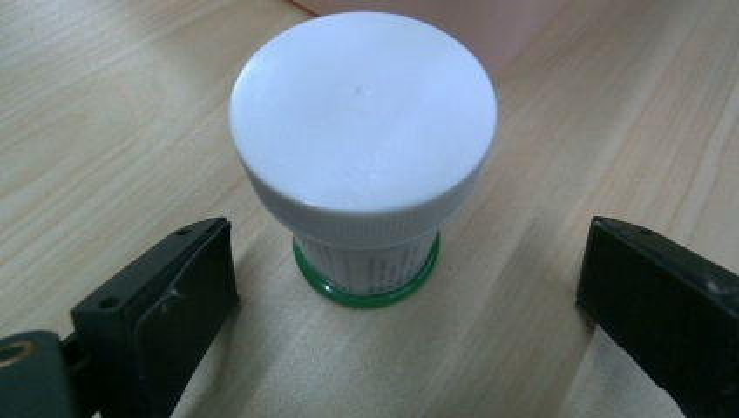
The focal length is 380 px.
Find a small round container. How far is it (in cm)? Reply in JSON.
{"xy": [363, 100], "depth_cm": 5.6}
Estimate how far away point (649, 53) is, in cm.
14.2
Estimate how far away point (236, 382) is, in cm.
8.8
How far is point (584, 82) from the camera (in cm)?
13.5
